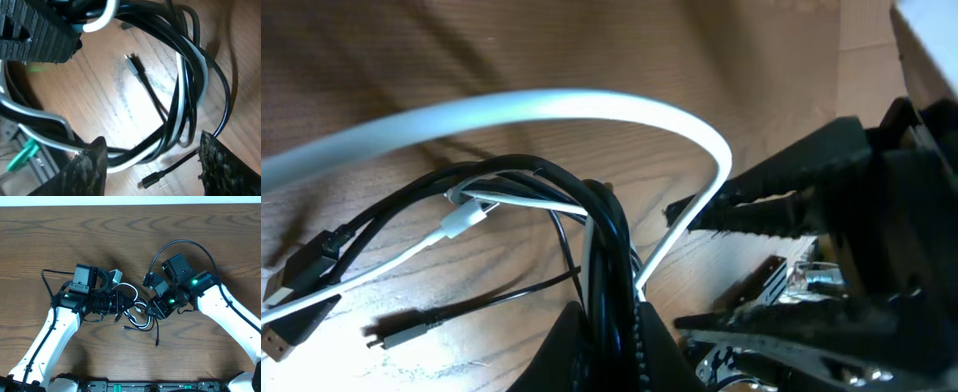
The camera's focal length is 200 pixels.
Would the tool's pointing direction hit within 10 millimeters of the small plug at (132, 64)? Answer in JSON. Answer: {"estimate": false}
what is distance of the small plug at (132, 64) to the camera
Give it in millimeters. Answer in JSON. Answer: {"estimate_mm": 239}
